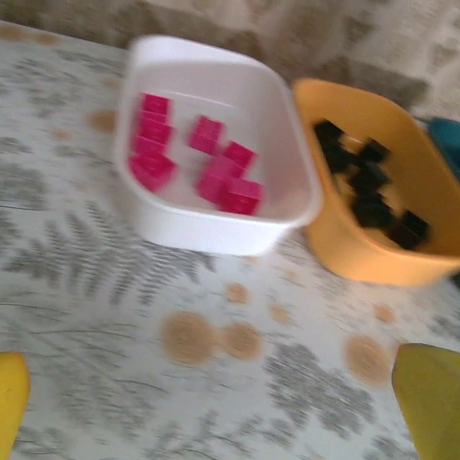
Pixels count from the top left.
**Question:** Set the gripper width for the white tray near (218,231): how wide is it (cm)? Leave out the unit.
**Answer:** 16.5

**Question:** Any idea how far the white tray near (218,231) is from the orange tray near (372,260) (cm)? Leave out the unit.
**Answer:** 12.8

